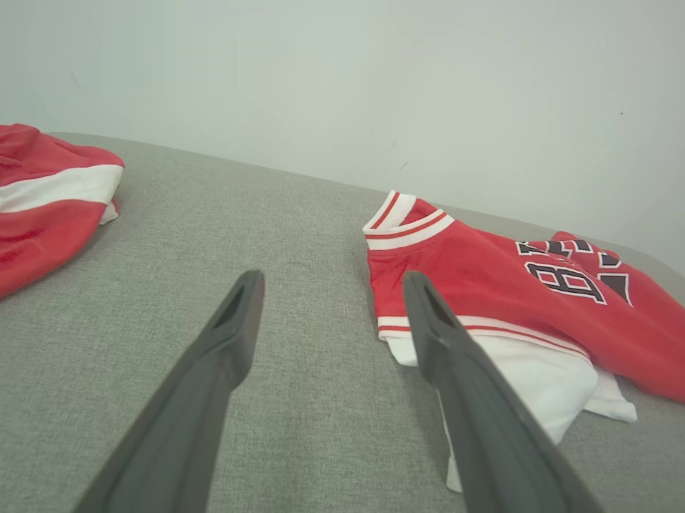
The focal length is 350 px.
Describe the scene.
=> Red and white clothing lies on a grey surface in front of a plain pale wall. One piece is at the left edge, and another with striped trim and black-and-white lettering is on the right. Two dark gripper fingers reach in from the bottom.
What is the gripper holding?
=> Nothing; it looks empty.
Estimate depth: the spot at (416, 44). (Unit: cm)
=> approximately 60.1 cm
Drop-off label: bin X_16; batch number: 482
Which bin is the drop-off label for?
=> Bin X_16
